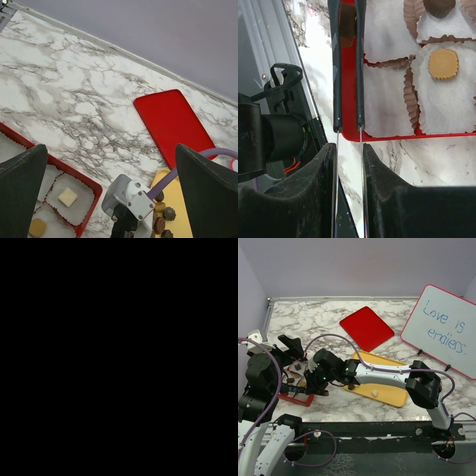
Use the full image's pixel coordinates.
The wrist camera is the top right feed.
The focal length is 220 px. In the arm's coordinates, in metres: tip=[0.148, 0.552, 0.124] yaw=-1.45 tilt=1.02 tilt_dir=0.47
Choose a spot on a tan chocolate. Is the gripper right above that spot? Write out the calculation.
Tan chocolate: at (443, 64)
Where the gripper would land: (400, 141)
Offset right in the image ~ 0.052 m
Offset up in the image ~ 0.073 m
Image right, in the arm's axes = (cos(yaw), sin(yaw)) = (cos(-1.45), sin(-1.45)) = (0.121, -0.993)
Image up, in the arm's axes = (-sin(yaw), cos(yaw)) = (0.993, 0.121)
Move = offset right * image right + offset up * image up = 0.052 * (0.121, -0.993) + 0.073 * (0.993, 0.121) = (0.079, -0.043) m
New position = tip + move = (0.148, 0.552) + (0.079, -0.043) = (0.227, 0.509) m
Distance to move = sqrt(0.079**2 + (-0.043)**2) = 0.090 m
Lined up (within 0.02 m)? 0.090 >= 0.02, so no
